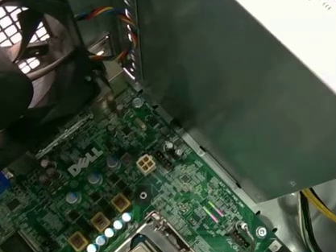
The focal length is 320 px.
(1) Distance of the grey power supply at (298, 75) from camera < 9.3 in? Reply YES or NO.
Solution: YES
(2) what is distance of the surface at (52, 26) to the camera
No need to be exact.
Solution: 17 cm
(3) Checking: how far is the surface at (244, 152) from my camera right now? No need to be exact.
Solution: 19 cm
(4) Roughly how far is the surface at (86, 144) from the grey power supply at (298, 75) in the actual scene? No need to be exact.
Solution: 17 cm
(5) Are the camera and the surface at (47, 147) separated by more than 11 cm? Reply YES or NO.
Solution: YES
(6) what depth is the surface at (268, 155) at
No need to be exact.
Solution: 17 cm
